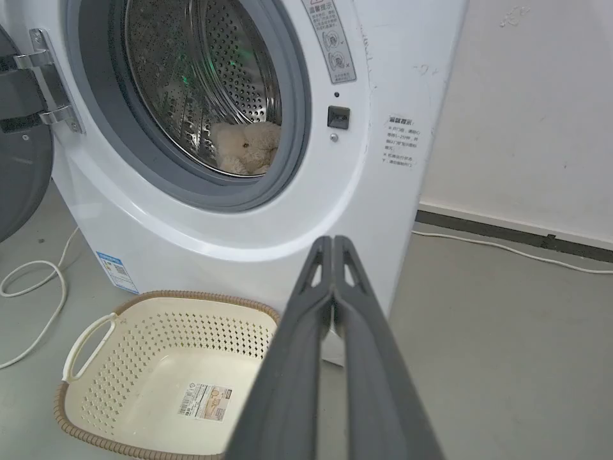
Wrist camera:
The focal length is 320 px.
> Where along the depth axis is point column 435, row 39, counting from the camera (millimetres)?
234 mm
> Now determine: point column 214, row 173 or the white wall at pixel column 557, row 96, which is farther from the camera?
The white wall at pixel column 557, row 96
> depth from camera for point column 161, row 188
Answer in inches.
19.5 in
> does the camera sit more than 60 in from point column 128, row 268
Nope
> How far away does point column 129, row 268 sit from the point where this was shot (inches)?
25.5 in
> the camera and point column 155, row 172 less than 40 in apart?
Yep
